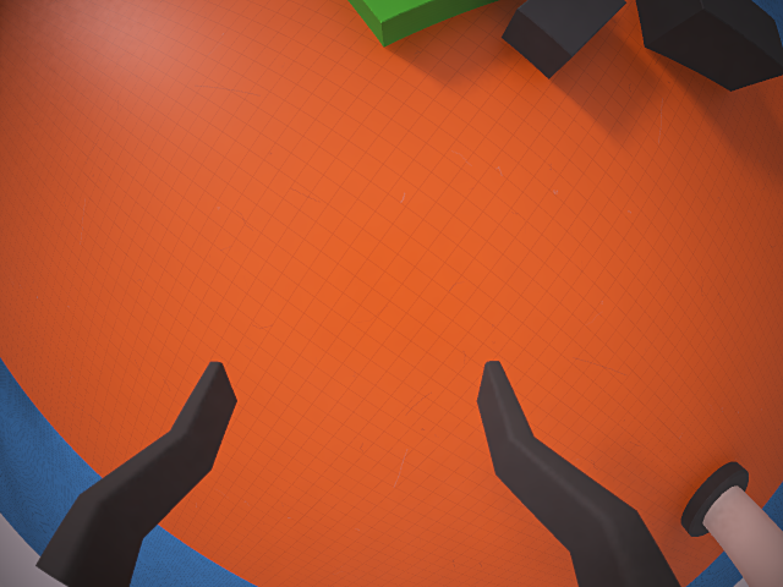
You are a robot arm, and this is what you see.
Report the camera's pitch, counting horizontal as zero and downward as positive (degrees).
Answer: 79
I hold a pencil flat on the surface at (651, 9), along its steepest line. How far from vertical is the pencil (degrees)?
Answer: 0
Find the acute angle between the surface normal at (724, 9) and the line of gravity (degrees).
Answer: 0
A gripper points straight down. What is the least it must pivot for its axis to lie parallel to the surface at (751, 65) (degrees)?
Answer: 0
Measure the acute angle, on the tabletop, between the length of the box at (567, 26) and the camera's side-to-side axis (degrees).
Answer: 48
